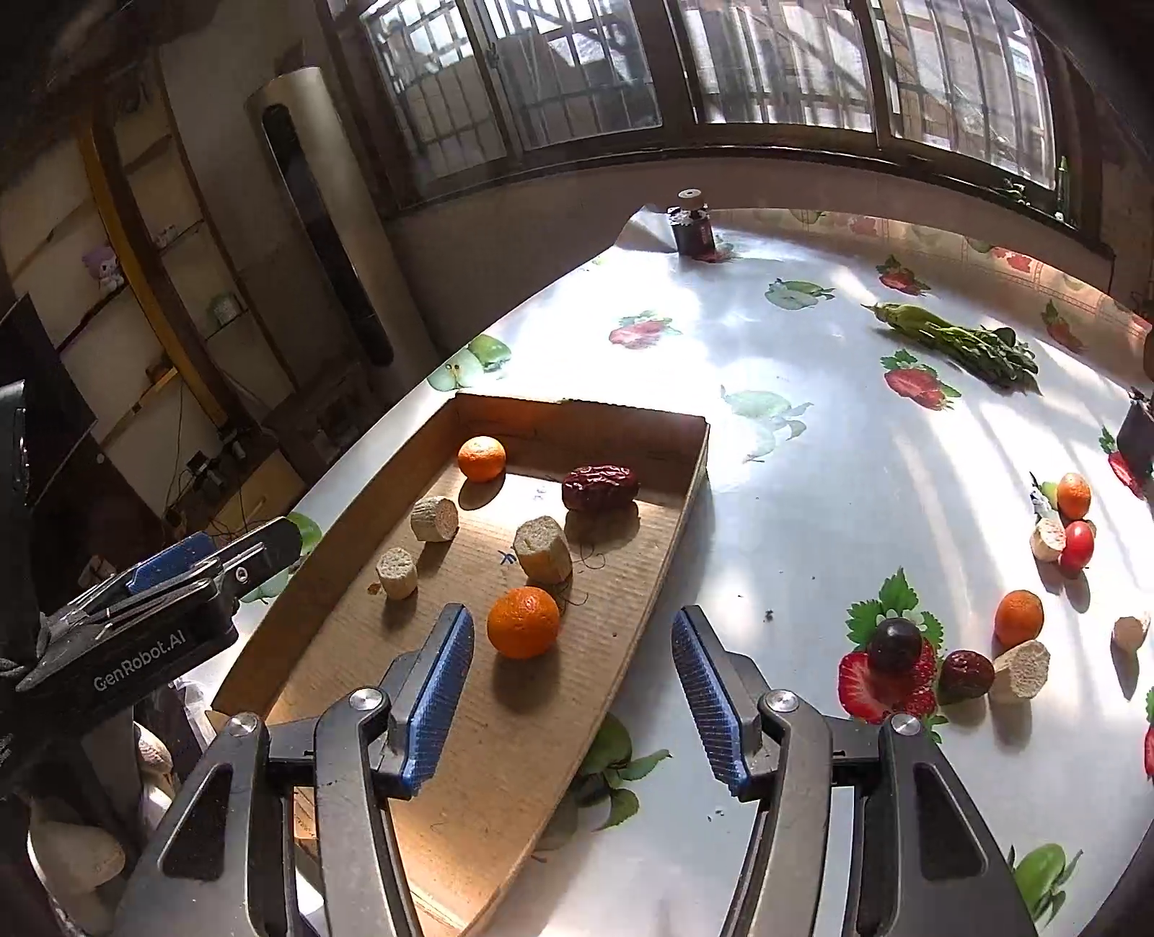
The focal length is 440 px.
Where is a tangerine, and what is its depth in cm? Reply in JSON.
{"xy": [526, 616], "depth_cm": 19.6}
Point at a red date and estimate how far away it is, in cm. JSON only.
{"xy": [591, 486], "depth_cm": 24.8}
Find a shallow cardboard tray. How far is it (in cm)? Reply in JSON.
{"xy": [526, 720], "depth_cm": 18.8}
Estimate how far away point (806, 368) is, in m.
0.317
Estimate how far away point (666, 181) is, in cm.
102.4
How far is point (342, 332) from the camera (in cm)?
168.0
